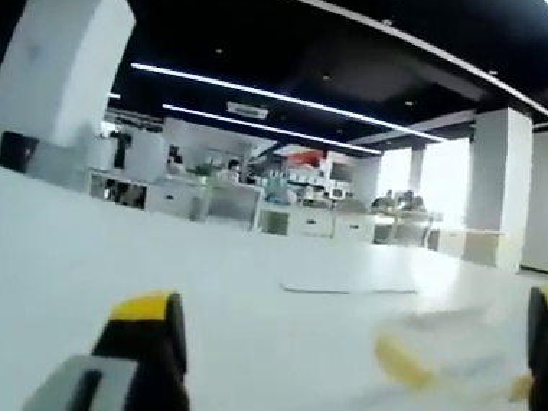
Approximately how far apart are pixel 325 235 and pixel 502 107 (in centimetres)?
359.0

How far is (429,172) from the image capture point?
5.34 metres

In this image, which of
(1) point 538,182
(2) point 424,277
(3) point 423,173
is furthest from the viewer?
(3) point 423,173

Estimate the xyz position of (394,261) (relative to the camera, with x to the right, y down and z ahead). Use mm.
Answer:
(378, 191, 918)

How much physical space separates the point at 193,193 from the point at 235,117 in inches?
131.42

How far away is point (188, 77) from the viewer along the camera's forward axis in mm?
4886

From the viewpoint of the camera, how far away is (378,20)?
95.45 inches

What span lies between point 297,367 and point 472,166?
5033 mm

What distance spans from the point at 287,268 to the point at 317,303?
0.685 feet

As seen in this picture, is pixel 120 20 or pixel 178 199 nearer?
pixel 178 199

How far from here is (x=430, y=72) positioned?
10.736ft

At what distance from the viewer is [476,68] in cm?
275.2

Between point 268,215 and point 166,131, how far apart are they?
3.65m

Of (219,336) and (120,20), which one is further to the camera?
(120,20)

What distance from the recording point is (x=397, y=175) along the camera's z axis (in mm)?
5009

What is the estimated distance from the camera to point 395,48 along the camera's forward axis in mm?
2984

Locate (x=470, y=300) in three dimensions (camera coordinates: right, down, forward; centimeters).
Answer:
(38.9, 21.8, 51.6)

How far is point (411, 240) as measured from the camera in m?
2.71

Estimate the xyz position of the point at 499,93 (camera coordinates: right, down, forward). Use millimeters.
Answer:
(3117, -1520, 3168)

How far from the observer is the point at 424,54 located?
292.1 centimetres

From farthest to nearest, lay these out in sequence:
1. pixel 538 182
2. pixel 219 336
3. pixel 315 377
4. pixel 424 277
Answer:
1. pixel 538 182
2. pixel 424 277
3. pixel 219 336
4. pixel 315 377

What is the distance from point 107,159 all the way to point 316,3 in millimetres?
2443

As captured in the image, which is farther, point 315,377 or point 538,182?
point 538,182
